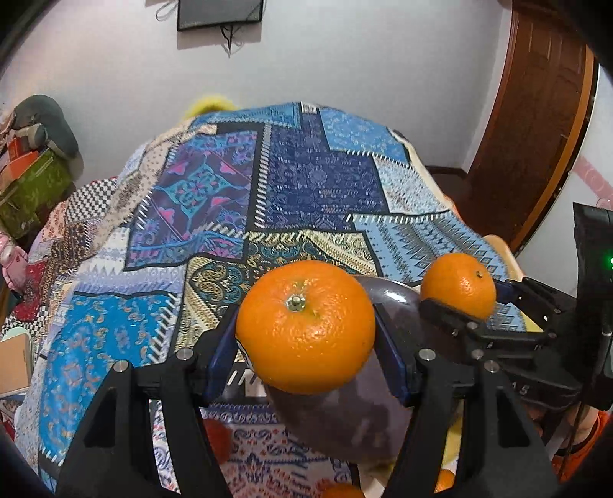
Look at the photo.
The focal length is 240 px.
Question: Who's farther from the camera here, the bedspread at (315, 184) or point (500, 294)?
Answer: the bedspread at (315, 184)

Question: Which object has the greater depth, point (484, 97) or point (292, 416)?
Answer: point (484, 97)

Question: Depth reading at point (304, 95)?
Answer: roughly 109.6 cm

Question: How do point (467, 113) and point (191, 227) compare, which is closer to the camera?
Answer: point (191, 227)

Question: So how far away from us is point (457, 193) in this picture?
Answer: roughly 165.3 cm

